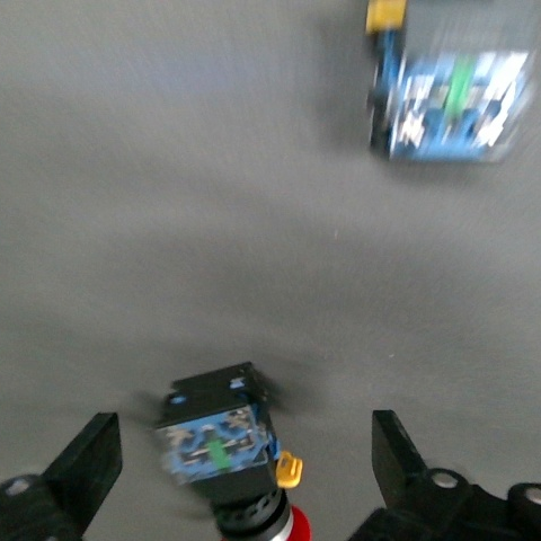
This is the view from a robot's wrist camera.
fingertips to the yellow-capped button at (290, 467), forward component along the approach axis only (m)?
About 0.011 metres.
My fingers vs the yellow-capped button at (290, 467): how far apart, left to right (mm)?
Right by 16 millimetres.
